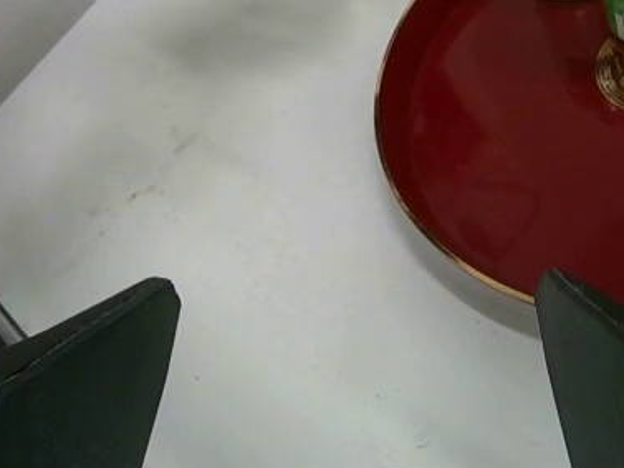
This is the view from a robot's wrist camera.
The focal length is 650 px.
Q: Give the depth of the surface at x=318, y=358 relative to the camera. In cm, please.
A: ~32.8 centimeters
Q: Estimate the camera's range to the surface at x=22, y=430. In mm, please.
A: ~91 millimeters
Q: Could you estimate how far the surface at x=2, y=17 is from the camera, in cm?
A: ~69.3 centimeters
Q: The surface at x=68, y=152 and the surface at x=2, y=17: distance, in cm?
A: ~24.6 centimeters
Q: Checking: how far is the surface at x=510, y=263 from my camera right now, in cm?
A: ~29.3 centimeters
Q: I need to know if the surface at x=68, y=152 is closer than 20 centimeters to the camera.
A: No
